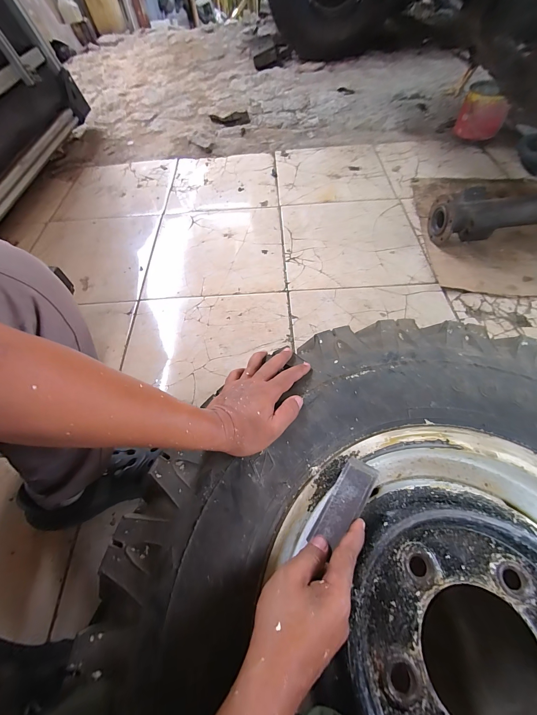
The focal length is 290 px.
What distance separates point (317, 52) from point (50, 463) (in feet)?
8.765

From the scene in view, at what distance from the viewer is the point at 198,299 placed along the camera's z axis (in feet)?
2.526

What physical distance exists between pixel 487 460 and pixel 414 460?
0.087 m

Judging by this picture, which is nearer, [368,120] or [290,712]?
[290,712]

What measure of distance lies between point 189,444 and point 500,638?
21.85 inches

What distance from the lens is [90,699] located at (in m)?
0.241

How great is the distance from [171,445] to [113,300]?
65.8 centimetres

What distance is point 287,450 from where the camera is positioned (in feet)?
1.136

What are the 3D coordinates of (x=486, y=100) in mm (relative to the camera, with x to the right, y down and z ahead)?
(782, -920, 1023)

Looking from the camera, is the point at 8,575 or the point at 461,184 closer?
the point at 8,575

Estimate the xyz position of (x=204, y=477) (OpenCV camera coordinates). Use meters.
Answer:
(-0.074, 0.140, 0.331)

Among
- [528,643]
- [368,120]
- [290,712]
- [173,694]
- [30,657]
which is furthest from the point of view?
[368,120]

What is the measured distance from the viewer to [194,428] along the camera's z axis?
0.281 meters

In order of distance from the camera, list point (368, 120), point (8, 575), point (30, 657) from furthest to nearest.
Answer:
1. point (368, 120)
2. point (8, 575)
3. point (30, 657)

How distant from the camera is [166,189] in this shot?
1.084 m

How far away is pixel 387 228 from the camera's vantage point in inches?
35.18

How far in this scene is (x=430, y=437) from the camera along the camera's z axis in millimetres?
376

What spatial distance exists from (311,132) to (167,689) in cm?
169.3

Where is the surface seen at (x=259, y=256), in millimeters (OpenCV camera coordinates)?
(-26, -299, 850)

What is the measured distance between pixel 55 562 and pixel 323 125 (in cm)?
176.8

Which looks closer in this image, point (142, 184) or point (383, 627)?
point (383, 627)

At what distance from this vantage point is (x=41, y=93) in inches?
44.22

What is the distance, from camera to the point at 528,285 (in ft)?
2.428
